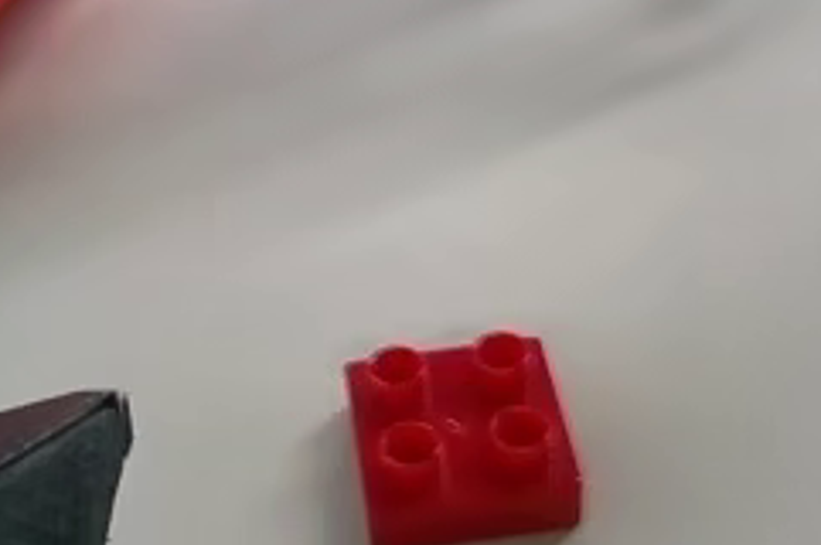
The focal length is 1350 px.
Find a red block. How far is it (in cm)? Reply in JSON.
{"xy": [461, 434], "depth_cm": 20.0}
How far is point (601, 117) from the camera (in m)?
0.266
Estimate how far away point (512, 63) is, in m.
0.281
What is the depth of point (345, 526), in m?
0.198
